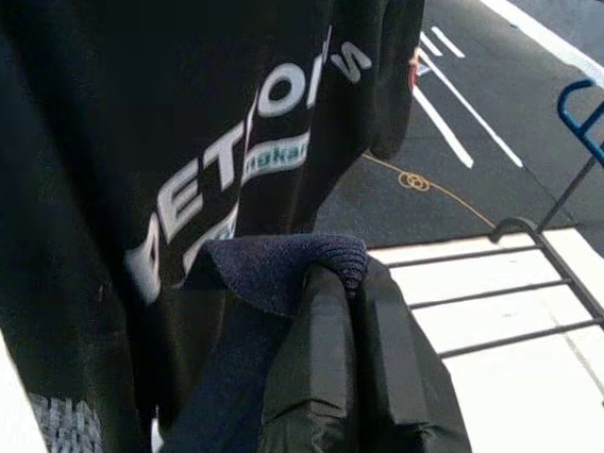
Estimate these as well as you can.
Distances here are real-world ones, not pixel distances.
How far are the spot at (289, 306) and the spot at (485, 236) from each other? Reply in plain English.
They're about 1.204 meters apart.
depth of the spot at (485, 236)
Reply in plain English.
Approximately 1.193 meters.
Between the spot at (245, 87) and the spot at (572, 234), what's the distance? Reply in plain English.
Looks like 1.314 meters.
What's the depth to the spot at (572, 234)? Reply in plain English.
Somewhere near 1.261 meters.
